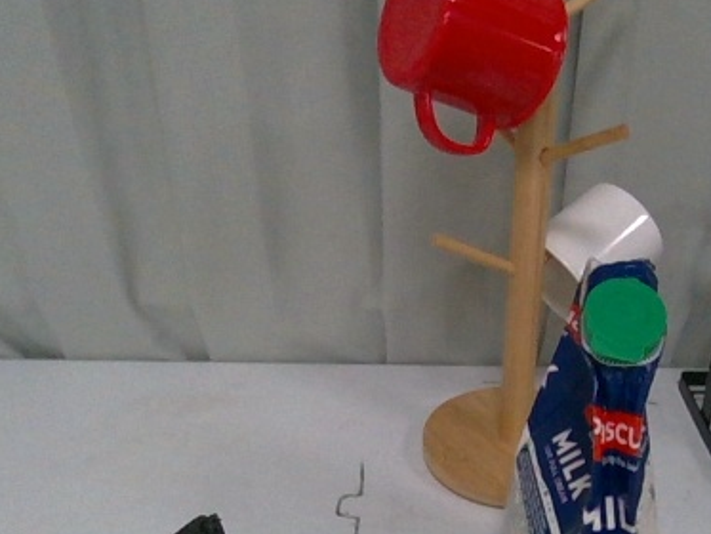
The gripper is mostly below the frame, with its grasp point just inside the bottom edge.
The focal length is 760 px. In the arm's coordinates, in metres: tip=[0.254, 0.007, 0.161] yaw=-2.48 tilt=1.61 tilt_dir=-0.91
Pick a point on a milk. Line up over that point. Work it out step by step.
Milk: at (588, 506)
Where the gripper would land: below the picture
Offset right in the picture: about 0.041 m
Offset up in the picture: about 0.125 m
Picture right, in the arm's axes = (cos(yaw), sin(yaw)) = (cos(-2.48), sin(-2.48)) = (-0.789, -0.614)
Picture up, in the arm's axes = (-sin(yaw), cos(yaw)) = (0.614, -0.789)
Move = offset right * picture right + offset up * picture up = 0.041 * (-0.789, -0.614) + 0.125 * (0.614, -0.789) = (0.044, -0.124) m
New position = tip + move = (0.254, 0.007) + (0.044, -0.124) = (0.298, -0.117) m
Distance to move = sqrt(0.044^2 + (-0.124)^2) = 0.132 m
Lined up to begin with (within 0.02 m)? 0.132 >= 0.02, so no
